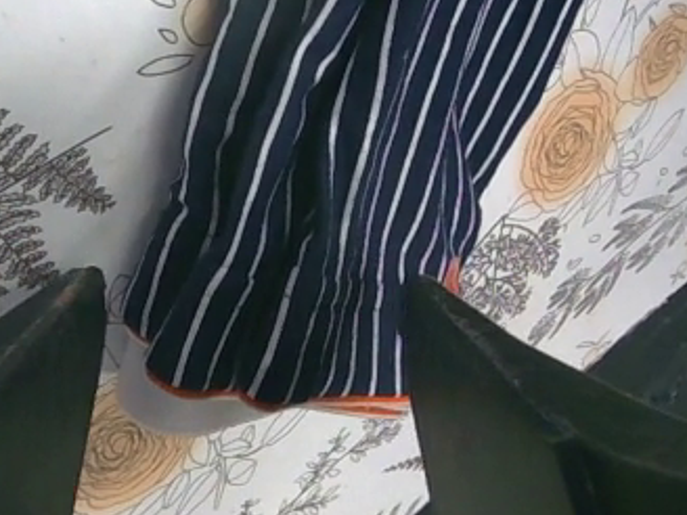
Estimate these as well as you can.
What distance is the spot at pixel [166, 308] from the camera at? I need it in m. 0.159
Please give distance of the spot at pixel [21, 199] from the spot at pixel [551, 321]. I need it in m. 0.192
What's the camera's distance to the spot at pixel [21, 199]? I need it in m. 0.141
